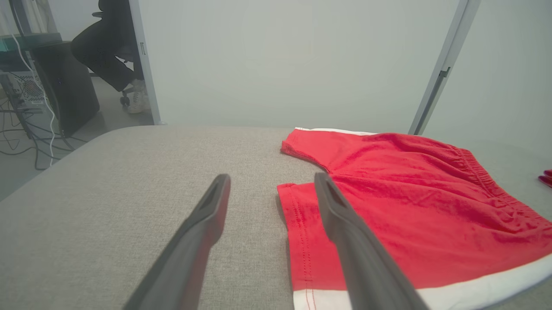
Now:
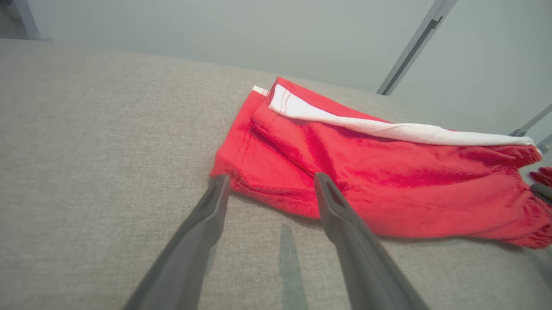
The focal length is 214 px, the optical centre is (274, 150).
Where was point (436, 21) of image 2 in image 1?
[445, 71]
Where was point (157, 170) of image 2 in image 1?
[253, 174]
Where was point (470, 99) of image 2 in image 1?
[512, 128]
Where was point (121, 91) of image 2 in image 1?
[229, 144]
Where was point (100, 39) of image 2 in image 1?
[199, 121]
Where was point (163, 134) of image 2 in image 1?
[253, 160]
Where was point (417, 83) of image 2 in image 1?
[448, 122]
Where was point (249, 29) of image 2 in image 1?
[293, 102]
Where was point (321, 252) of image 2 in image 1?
hidden
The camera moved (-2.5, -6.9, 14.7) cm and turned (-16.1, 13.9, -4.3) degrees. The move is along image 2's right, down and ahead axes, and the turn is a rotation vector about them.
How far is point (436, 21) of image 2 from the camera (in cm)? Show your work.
In image 1: (445, 71)
Lens distortion: too large to triangulate
Depth by eye ≈ 58.1 cm
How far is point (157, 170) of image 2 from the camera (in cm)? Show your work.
In image 1: (253, 174)
Lens distortion: small
Corrected for the turn = (253, 174) rotated by (16.1, -13.9, 4.3) degrees = (198, 109)
Disparity in y = 109 - 170 = -61 px
Pixels from centre = 109 - 150 = -41 px
Depth = (focal length × move down - pixels from centre × move ahead) / disparity = (214 × (-6.9) - (-41) × 14.7) / (-61) = (-1476.6 - (-602.7)) / (-61) = -873.9 / (-61) = 14.3 cm
